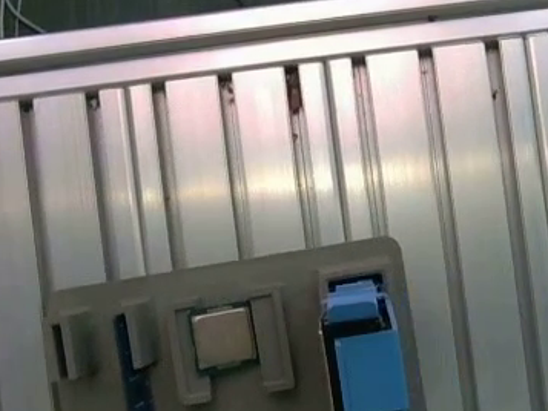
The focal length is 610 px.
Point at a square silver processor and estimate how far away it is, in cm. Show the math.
Pixel: (221, 332)
Endpoints: (194, 343), (252, 333)
Span in the image = sqrt((252 - 194)**2 + (343 - 333)**2) = 59 px
Actual span ~ 3.2 cm
Depth = focal length * actual span / span in the image = 610 * 3.2 / 59 = 33.1 cm
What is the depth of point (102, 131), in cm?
36.5
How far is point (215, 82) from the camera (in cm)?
36.1
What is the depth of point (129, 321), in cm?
32.8
